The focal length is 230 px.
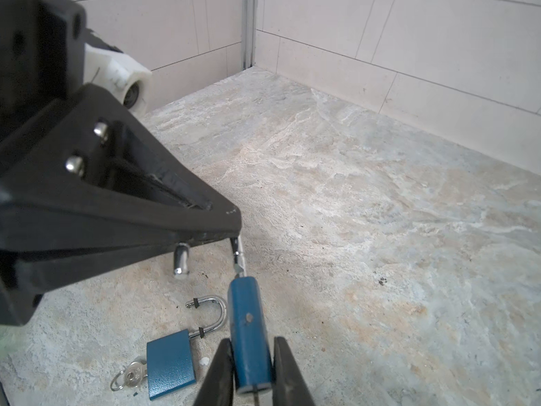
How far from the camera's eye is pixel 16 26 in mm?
58

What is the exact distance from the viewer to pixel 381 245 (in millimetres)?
327

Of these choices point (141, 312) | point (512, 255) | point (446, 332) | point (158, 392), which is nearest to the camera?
point (158, 392)

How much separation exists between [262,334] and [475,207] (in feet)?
1.47

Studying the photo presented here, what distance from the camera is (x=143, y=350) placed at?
8.16 inches

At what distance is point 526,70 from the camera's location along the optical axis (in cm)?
45.0

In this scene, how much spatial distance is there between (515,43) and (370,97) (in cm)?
22.5

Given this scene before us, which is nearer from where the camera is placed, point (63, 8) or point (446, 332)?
point (63, 8)

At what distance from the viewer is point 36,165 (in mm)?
57

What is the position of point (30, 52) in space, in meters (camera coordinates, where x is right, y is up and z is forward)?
(-0.071, 0.041, 0.065)

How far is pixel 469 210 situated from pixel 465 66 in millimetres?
269

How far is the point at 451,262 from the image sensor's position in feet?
1.06

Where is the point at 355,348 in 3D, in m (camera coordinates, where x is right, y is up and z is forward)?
(0.084, -0.138, 0.237)

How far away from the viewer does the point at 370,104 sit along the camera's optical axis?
1.992 ft

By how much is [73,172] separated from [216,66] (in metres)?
0.70

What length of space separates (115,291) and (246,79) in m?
0.57

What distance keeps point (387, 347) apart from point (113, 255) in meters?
0.27

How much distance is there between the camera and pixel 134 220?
6.9cm

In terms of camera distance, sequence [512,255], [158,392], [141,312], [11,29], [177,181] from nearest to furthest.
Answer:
[11,29], [177,181], [158,392], [141,312], [512,255]

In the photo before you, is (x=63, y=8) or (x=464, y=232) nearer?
(x=63, y=8)

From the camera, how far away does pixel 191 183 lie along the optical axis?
0.10 meters

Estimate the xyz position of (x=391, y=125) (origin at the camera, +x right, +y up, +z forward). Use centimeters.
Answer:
(25.6, 15.2, 54.3)

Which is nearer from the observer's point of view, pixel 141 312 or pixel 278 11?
pixel 141 312
